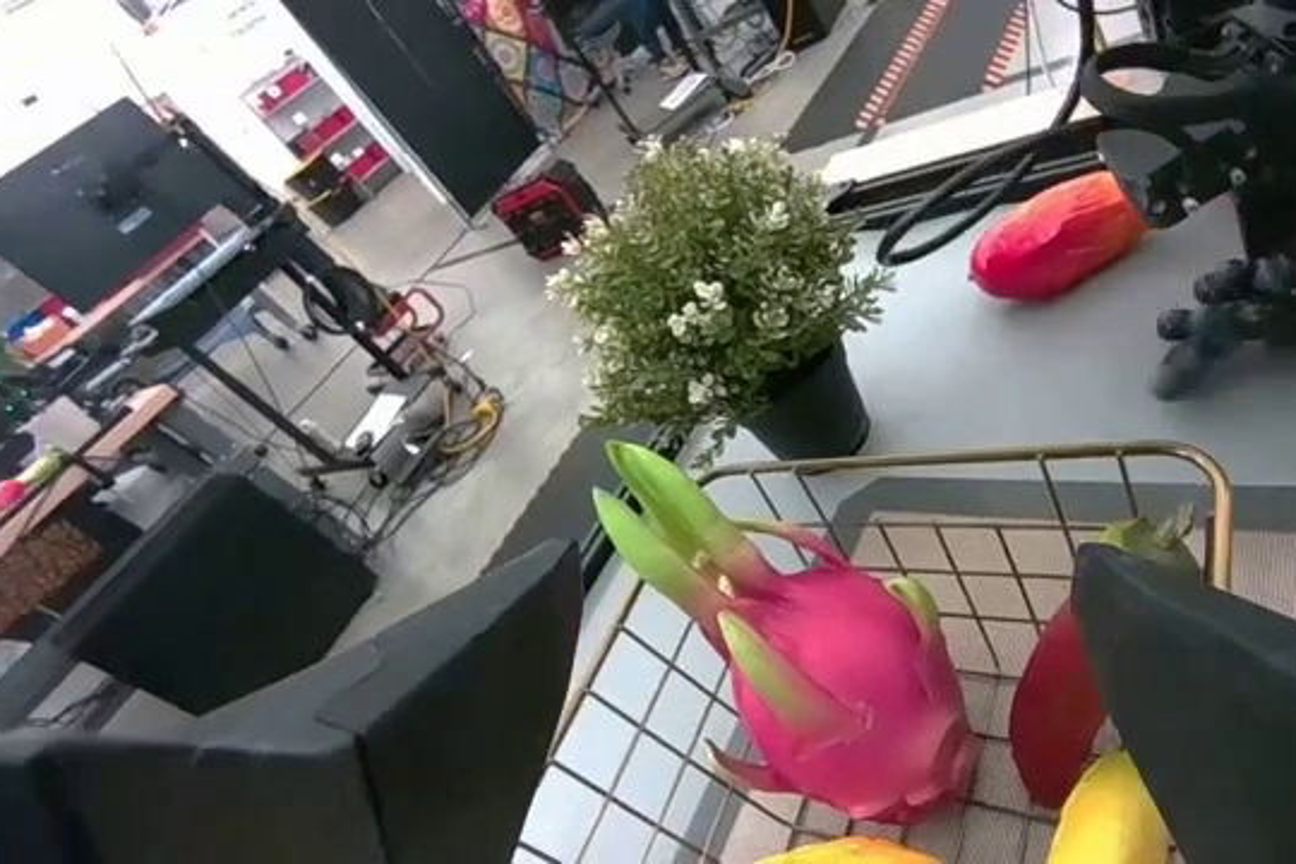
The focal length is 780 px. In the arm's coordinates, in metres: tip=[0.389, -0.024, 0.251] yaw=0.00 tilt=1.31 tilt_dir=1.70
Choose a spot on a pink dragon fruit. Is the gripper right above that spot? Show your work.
Pink dragon fruit: at (853, 685)
Where the gripper would land: below the image
Error right in the image ≈ -0.048 m
Error up in the image ≈ 0.095 m
Image right, in the arm's axes = (cos(yaw), sin(yaw)) = (cos(0.00), sin(0.00)) = (1.000, 0.000)
Image up, in the arm's axes = (-sin(yaw), cos(yaw)) = (0.000, 1.000)
Move = error right × image right + error up × image up = -0.048 × (1.000, 0.000) + 0.095 × (0.000, 1.000) = (-0.048, 0.095) m
Target = tip + move = (0.389, -0.024) + (-0.048, 0.095) = (0.341, 0.071) m
Length of the move = √((-0.048)² + 0.095²) = 0.106 m
Lined up (within 0.02 m)? 0.106 ≥ 0.02, so no
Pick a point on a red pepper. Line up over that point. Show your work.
Red pepper: at (1069, 706)
Where the gripper would land: below the image
Error right in the image ≈ 0.020 m
Error up in the image ≈ 0.087 m
Image right, in the arm's axes = (cos(yaw), sin(yaw)) = (cos(0.00), sin(0.00)) = (1.000, 0.000)
Image up, in the arm's axes = (-sin(yaw), cos(yaw)) = (0.000, 1.000)
Move = error right × image right + error up × image up = 0.020 × (1.000, 0.000) + 0.087 × (0.000, 1.000) = (0.020, 0.087) m
Target = tip + move = (0.389, -0.024) + (0.020, 0.087) = (0.409, 0.063) m
Length of the move = √(0.020² + 0.087²) = 0.089 m
Lined up to begin with (within 0.02 m)? 0.089 ≥ 0.02, so no
